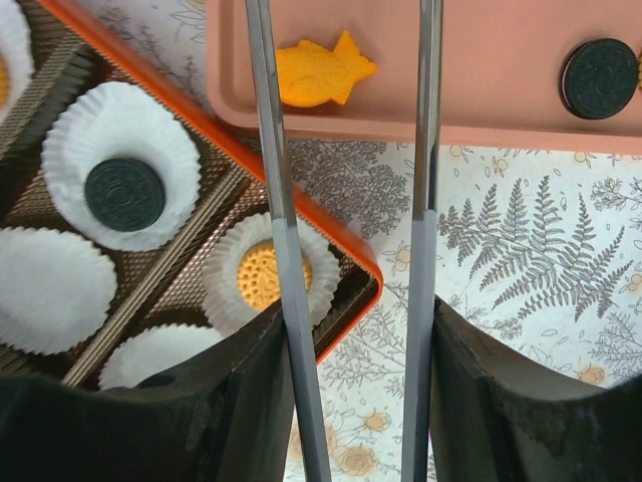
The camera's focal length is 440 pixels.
Operator: Name the horizontal direction in the image that the fish-shaped cookie should be moved to align with the gripper.
Robot: Right.
Operator: jaws right of the white paper liner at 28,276? Yes or no?
Robot: Yes.
Operator: To get the white paper liner onto the tray at 510,39, is the required image direction down or up?
Robot: Up.
